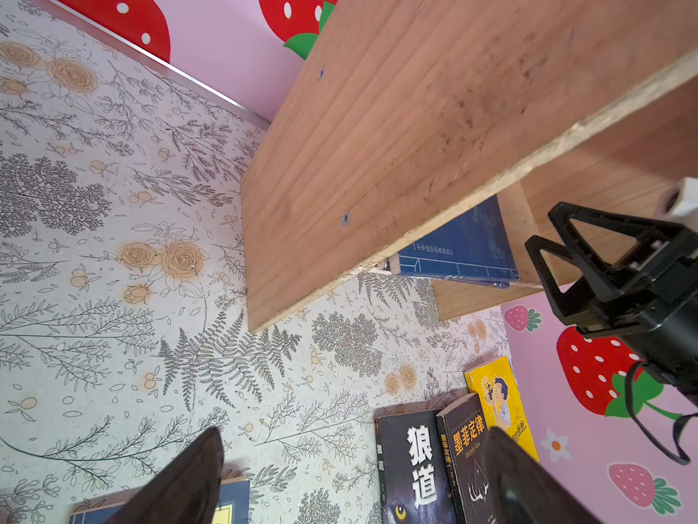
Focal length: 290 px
[request] Which is closer: point (609, 78), point (378, 155)?
[reply] point (609, 78)
[request] depth check: point (335, 209) beyond point (404, 282)?
[reply] nope
[request] Could you check which is nearer to the camera, point (617, 173) or point (588, 256)?
[reply] point (588, 256)
[request] Compute the depth of point (678, 296) in camera coordinates.
[reply] 16.7 centimeters
